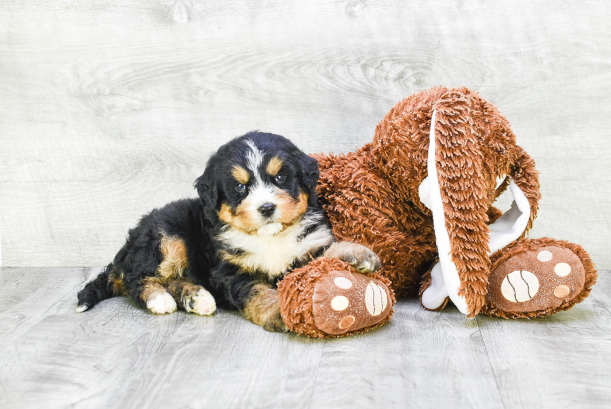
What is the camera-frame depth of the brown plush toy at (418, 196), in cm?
109.7
